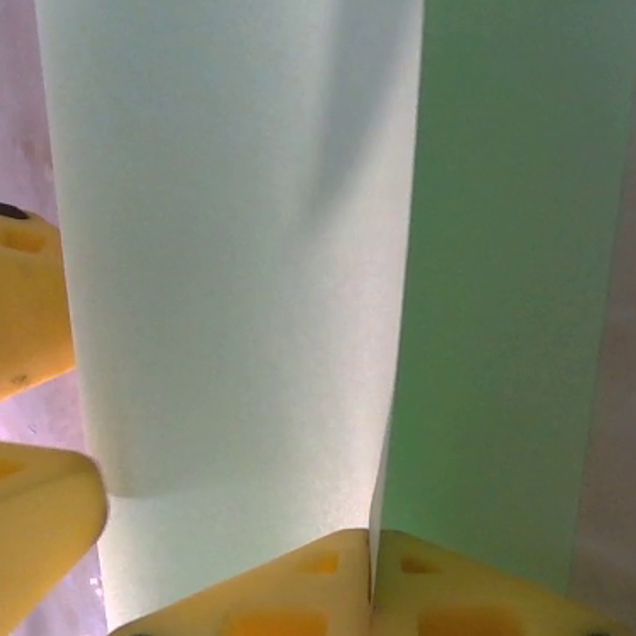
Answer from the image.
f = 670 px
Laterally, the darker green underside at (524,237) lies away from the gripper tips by 2 cm right.
